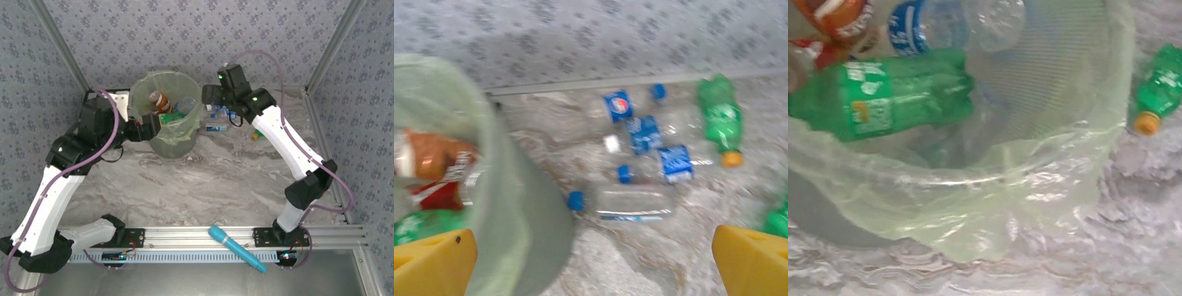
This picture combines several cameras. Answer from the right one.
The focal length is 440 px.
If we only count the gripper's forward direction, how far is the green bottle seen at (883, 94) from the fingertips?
22.2 cm
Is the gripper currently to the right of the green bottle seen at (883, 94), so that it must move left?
yes
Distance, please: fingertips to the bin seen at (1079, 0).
26.1 cm
